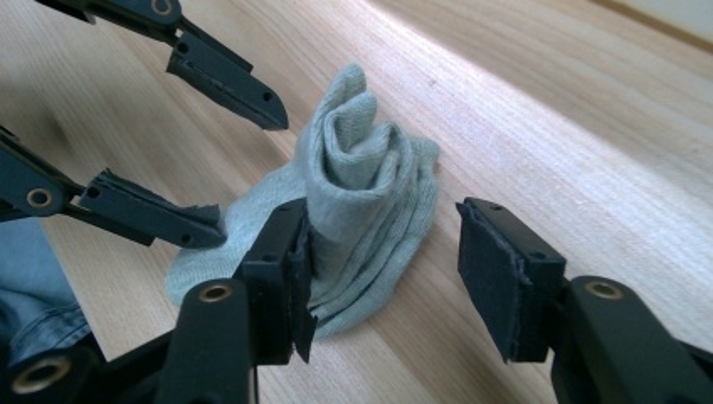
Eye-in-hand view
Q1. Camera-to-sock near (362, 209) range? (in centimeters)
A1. Its depth is about 8.1 cm.

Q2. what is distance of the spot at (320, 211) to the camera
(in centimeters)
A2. 8.1 cm.

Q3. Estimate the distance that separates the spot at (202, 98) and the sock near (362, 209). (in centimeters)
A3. My estimate is 11.9 cm.

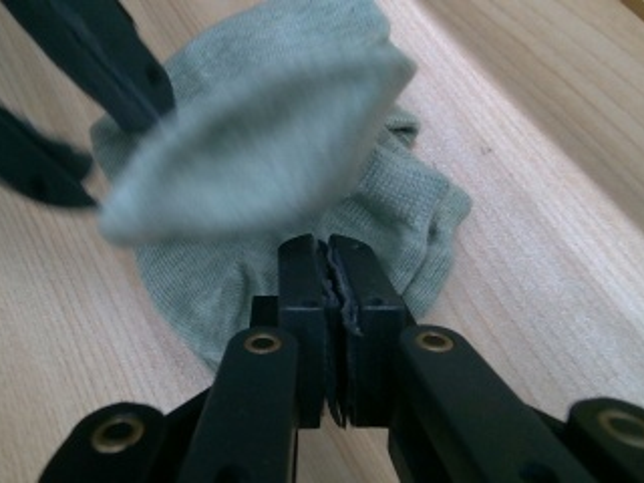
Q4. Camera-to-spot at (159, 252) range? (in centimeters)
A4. Its depth is about 10.0 cm.

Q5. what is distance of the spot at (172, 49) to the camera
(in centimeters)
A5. 13.7 cm.

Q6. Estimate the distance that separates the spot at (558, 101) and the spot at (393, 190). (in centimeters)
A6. My estimate is 6.3 cm.

